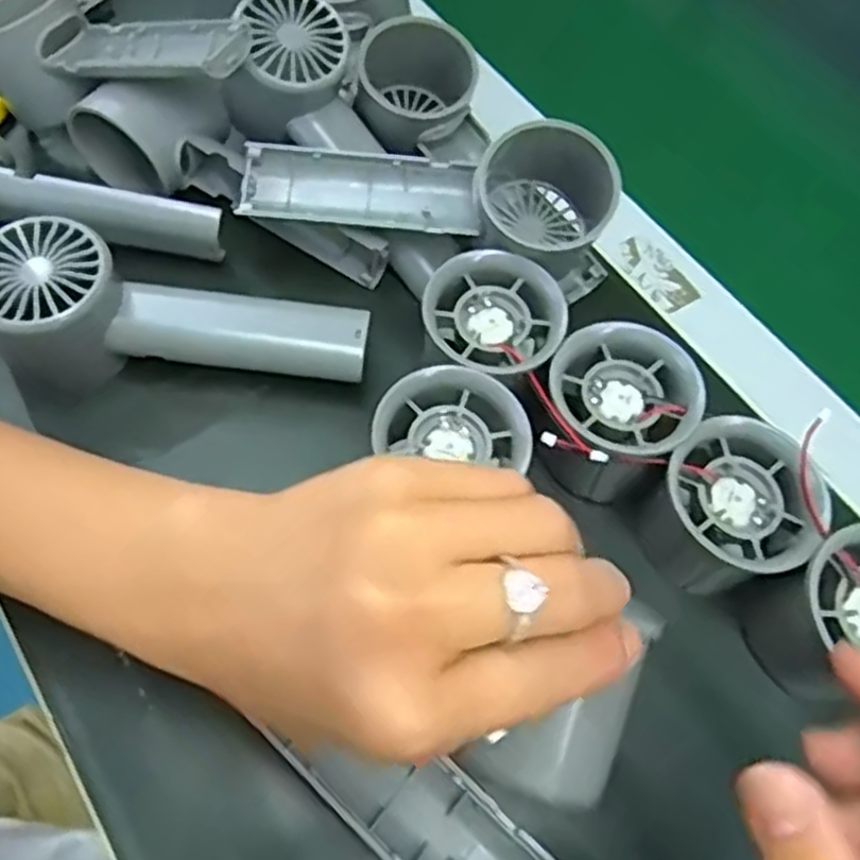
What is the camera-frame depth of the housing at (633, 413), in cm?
31.1
